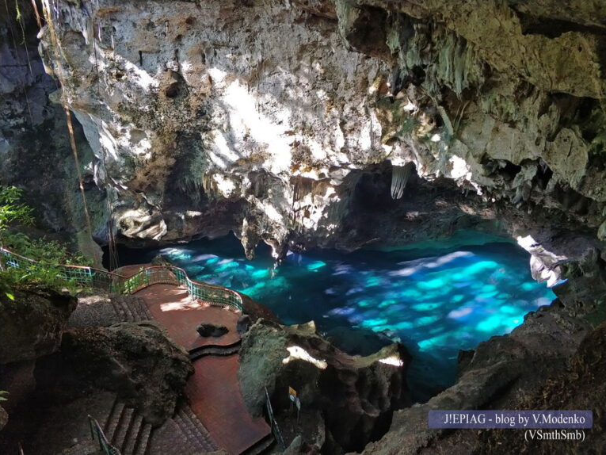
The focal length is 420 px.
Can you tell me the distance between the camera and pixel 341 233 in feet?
61.9

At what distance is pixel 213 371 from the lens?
11068 mm

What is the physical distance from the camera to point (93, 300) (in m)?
12.1

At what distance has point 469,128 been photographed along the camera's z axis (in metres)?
9.64

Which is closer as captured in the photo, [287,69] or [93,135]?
[287,69]

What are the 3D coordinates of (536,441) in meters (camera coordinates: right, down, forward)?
(3.35, 3.07, 6.04)

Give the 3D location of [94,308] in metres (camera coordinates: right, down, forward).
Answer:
(-5.76, 2.25, 11.63)

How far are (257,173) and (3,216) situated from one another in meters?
8.37

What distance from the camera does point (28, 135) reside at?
64.4ft

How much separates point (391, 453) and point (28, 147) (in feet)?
67.1

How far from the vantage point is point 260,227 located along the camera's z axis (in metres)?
19.1

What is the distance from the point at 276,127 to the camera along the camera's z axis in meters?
14.2

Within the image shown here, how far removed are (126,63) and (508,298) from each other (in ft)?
55.6

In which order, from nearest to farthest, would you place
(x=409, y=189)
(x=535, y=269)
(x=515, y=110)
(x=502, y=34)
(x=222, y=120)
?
(x=502, y=34)
(x=515, y=110)
(x=535, y=269)
(x=222, y=120)
(x=409, y=189)

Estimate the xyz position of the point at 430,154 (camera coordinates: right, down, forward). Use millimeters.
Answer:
(3629, -2085, 11980)

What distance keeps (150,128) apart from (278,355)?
9858mm

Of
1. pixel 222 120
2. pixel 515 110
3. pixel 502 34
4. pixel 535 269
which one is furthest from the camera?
pixel 222 120

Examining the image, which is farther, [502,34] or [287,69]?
[287,69]

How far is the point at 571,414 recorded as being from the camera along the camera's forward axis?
594 centimetres

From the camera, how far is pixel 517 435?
624 centimetres

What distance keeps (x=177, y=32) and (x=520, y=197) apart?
11.1 m

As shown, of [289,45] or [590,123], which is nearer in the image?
[590,123]

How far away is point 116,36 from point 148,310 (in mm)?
8793
